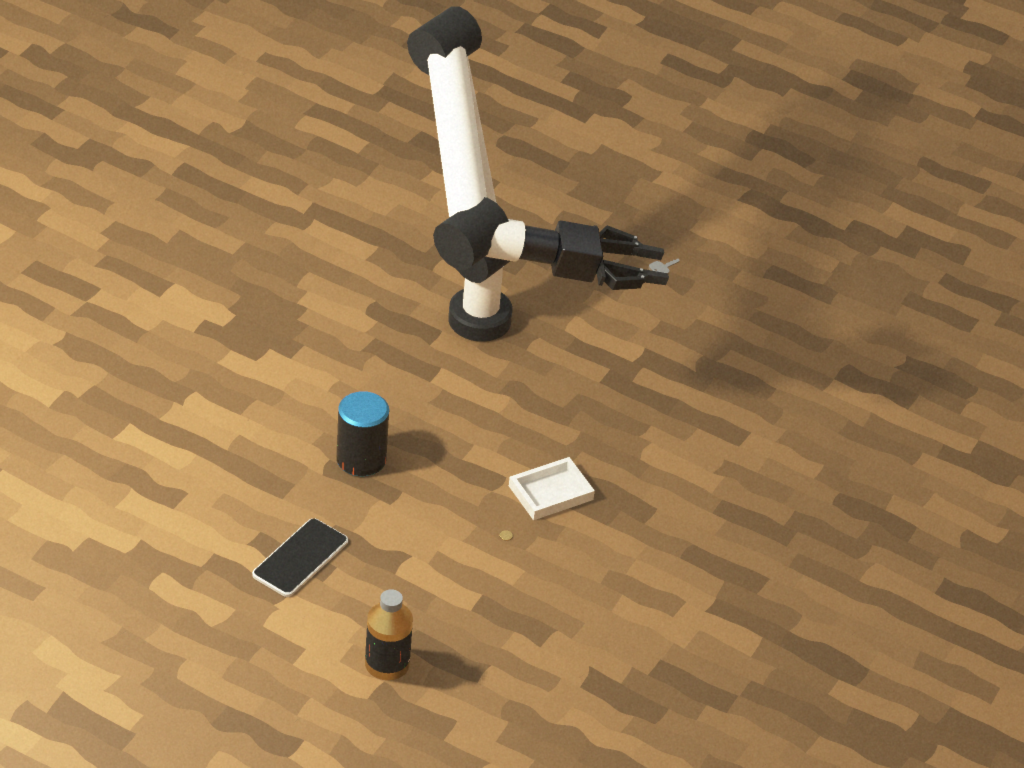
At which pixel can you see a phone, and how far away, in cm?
[300, 557], 410.7 cm

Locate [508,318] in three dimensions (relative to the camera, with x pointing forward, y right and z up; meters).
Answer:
(4.472, -0.005, 0.101)

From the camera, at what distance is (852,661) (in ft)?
13.293

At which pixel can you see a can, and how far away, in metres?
(362,433), 4.178 metres

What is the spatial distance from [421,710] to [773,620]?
0.533 m

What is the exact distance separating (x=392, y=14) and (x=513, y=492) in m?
1.178

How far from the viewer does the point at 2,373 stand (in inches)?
171.13

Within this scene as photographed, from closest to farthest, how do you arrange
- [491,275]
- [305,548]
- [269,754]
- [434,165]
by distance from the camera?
[269,754] < [305,548] < [491,275] < [434,165]

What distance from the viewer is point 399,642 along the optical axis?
391.5 centimetres

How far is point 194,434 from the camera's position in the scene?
14.050 feet

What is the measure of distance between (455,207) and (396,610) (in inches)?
23.23

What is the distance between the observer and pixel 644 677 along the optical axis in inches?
157.57

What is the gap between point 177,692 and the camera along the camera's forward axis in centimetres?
392.2

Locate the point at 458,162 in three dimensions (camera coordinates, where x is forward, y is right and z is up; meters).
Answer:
(4.101, -0.076, 0.315)

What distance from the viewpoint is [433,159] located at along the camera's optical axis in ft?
15.714

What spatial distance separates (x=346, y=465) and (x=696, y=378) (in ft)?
1.918

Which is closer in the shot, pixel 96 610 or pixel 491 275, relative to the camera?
pixel 96 610

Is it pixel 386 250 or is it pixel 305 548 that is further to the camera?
pixel 386 250

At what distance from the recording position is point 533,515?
13.781 feet
